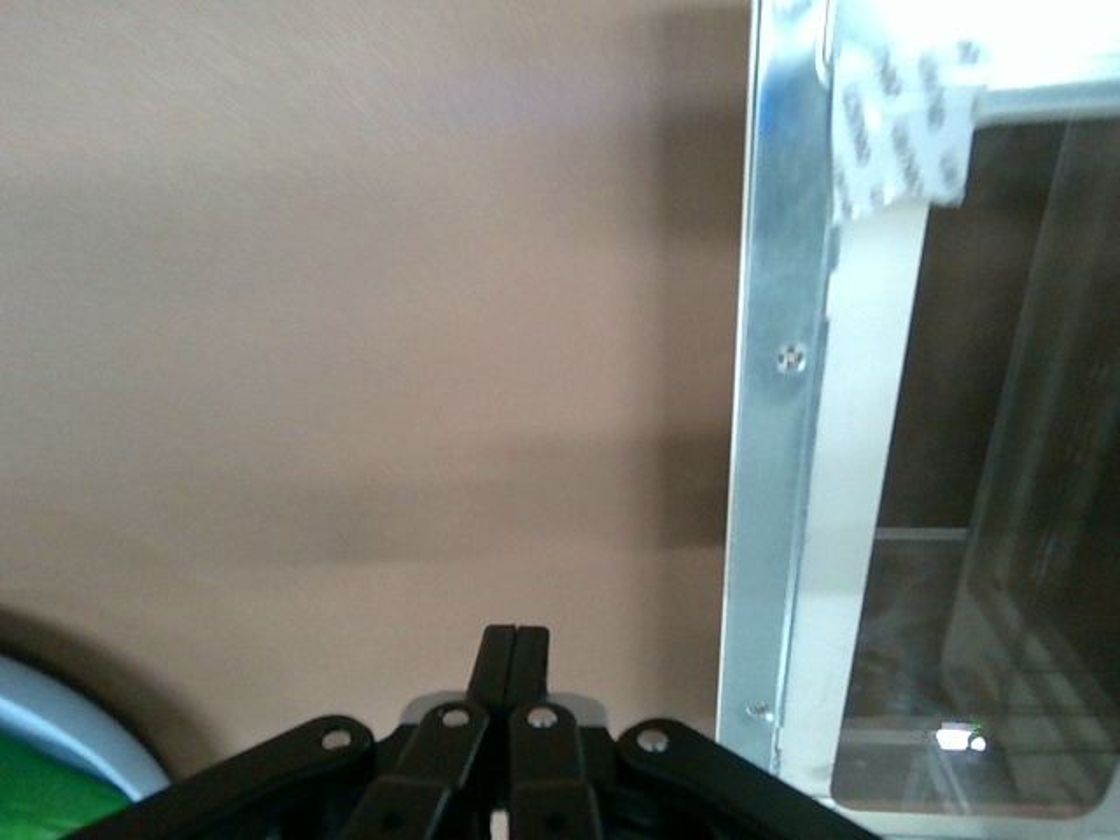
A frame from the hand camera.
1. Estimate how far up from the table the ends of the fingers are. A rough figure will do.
0.07 m
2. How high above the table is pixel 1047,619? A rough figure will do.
0.00 m
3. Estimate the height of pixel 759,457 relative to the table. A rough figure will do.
0.04 m
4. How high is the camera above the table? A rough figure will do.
0.19 m
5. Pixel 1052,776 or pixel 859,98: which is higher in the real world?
pixel 859,98
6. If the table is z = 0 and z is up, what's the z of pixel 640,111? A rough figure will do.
0.00 m
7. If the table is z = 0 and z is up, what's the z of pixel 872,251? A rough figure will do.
0.04 m
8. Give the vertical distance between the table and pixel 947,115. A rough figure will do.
0.04 m
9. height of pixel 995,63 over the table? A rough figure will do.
0.04 m
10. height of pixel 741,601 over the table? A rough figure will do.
0.04 m
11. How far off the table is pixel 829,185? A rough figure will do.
0.04 m
